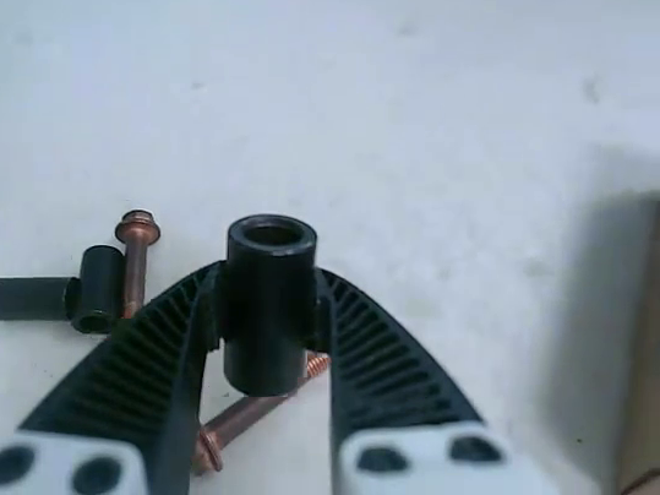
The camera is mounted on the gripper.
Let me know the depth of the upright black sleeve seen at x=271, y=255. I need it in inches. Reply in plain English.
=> The camera is separated from the upright black sleeve seen at x=271, y=255 by 4.5 in.
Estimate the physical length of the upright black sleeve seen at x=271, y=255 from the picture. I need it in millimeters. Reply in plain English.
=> The actual length of the upright black sleeve seen at x=271, y=255 is close to 42 mm.
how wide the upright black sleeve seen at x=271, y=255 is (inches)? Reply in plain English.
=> The estimated width of the upright black sleeve seen at x=271, y=255 is 0.8 in.
